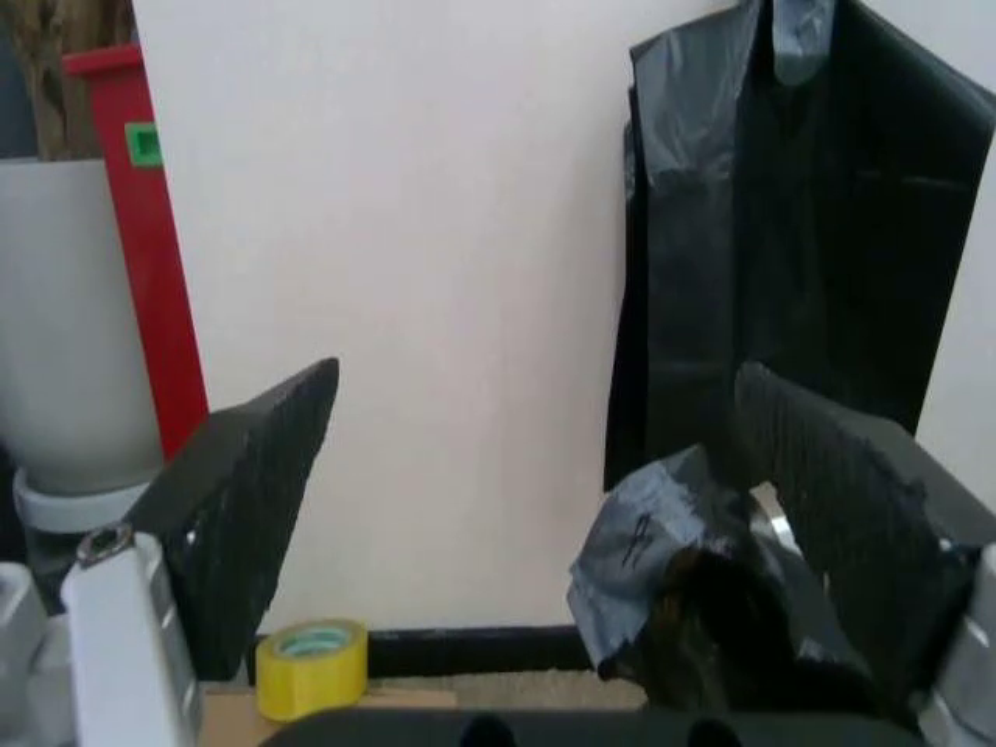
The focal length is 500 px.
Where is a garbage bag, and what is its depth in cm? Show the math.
Pixel: (806, 148)
Edge pixels: (625, 237), (959, 258)
Size in the image = sqrt((959 - 625)^2 + (258 - 237)^2) = 335 px
Real size ≈ 30.6 cm
Distance = focal length * real size / size in the image = 500 * 30.6 / 335 = 45.7 cm
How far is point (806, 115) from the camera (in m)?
0.444
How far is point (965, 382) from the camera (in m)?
0.548
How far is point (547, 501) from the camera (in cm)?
59.3
